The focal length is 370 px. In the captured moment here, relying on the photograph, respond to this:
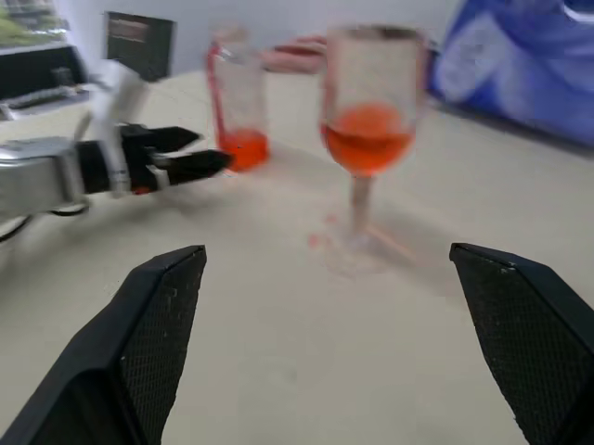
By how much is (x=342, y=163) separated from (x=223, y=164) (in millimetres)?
158

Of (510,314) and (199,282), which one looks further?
(199,282)

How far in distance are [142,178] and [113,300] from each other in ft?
0.974

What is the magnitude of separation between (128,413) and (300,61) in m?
0.788

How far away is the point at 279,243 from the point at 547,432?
269mm

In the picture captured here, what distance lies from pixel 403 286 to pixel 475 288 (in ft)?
0.657

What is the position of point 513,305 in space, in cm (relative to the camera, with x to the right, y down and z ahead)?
(4.6, 1.7, 7.6)

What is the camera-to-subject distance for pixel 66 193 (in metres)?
0.305

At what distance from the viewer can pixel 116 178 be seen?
12.73 inches

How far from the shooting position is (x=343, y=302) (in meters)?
0.272

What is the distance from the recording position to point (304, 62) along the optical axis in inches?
29.60

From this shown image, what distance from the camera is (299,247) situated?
0.322 meters

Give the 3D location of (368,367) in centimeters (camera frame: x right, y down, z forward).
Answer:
(4.8, 9.0, 22.9)

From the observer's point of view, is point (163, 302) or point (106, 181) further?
point (106, 181)

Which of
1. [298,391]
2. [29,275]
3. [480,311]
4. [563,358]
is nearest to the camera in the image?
[563,358]

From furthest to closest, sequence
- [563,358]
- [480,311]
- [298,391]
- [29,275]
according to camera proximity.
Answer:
[29,275] → [298,391] → [480,311] → [563,358]

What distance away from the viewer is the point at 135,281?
7.3 cm

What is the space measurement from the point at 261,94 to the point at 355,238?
198 mm

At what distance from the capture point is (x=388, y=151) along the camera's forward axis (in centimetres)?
24.2

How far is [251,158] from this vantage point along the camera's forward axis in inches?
17.00

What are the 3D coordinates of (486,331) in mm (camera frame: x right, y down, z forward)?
(46, 25, 86)

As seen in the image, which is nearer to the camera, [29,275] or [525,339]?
[525,339]

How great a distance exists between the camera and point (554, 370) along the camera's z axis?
0.064 m
